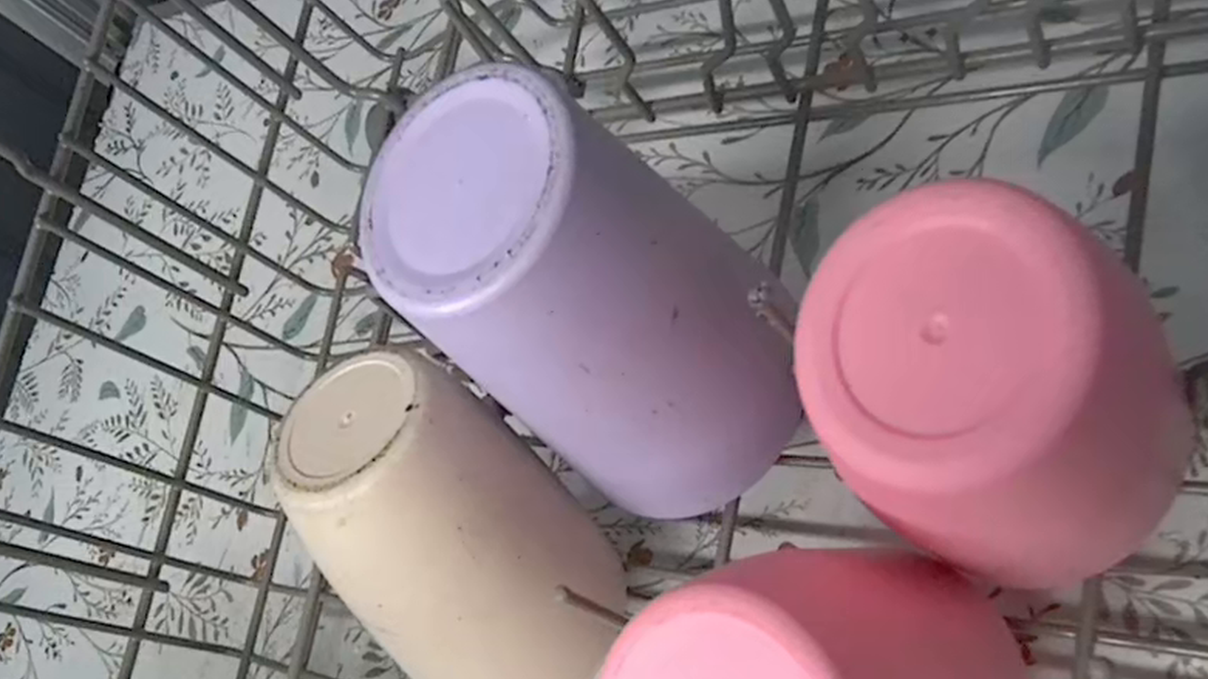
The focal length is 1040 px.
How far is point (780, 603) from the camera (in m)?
0.20
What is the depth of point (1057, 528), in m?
0.22
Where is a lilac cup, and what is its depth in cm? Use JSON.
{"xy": [540, 255], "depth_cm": 22.5}
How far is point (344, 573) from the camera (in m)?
0.29
